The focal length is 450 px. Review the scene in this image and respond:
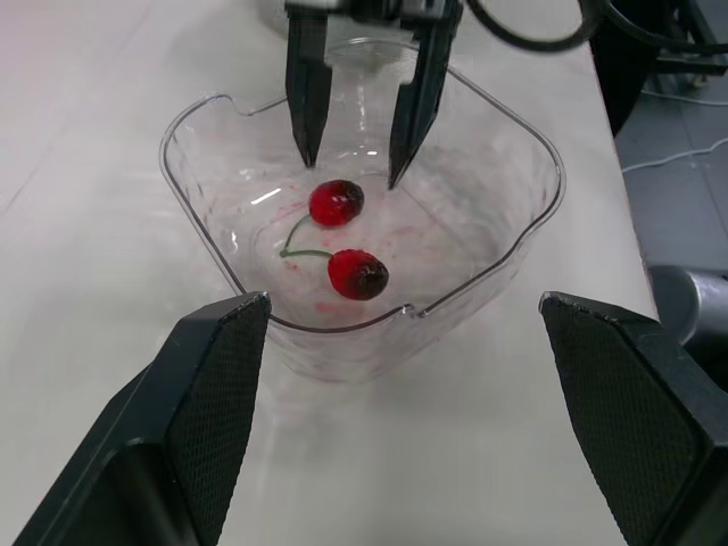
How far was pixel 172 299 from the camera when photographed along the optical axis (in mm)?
240

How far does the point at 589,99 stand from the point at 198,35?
12.78 inches

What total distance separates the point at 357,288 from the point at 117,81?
0.901 ft

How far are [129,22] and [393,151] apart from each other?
33.4 centimetres

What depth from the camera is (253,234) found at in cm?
26.8

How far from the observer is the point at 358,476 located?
7.61 inches

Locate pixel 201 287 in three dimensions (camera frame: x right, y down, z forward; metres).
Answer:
(-0.089, 0.007, 0.242)

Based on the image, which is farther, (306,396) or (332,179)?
(332,179)

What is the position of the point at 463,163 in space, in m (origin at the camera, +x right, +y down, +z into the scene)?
(0.062, -0.073, 0.300)

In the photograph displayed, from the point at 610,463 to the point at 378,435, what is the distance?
0.456 ft

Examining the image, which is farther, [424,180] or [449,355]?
[424,180]

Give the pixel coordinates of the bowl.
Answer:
(534,228)

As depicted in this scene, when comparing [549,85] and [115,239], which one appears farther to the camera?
[549,85]

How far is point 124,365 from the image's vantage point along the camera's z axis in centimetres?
22.1

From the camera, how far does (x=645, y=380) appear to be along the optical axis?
0.217 feet

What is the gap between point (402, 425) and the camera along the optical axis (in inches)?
8.08

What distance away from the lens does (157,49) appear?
37.6 cm

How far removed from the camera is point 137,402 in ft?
0.20
